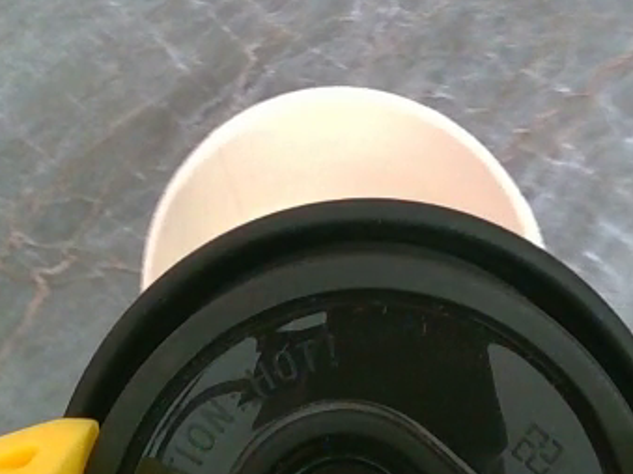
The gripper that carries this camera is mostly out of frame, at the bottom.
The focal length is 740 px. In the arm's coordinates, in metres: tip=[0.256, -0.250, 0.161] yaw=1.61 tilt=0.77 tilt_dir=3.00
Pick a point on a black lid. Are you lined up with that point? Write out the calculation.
Black lid: pixel (368, 394)
Spot straight below the gripper: (368, 461)
Error right in the image ≈ -0.001 m
Error up in the image ≈ 0.008 m
Image right, in the arm's axes = (cos(yaw), sin(yaw)) = (cos(1.61), sin(1.61)) = (-0.039, 0.999)
Image up, in the arm's axes = (-sin(yaw), cos(yaw)) = (-0.999, -0.039)
Move = error right * image right + error up * image up = -0.001 * (-0.039, 0.999) + 0.008 * (-0.999, -0.039) = (-0.008, -0.001) m
New position = tip + move = (0.256, -0.250) + (-0.008, -0.001) = (0.248, -0.251) m
Distance to move = sqrt((-0.008)^2 + (-0.001)^2) = 0.008 m
Lined up (within 0.02 m)? 0.008 < 0.02, so yes
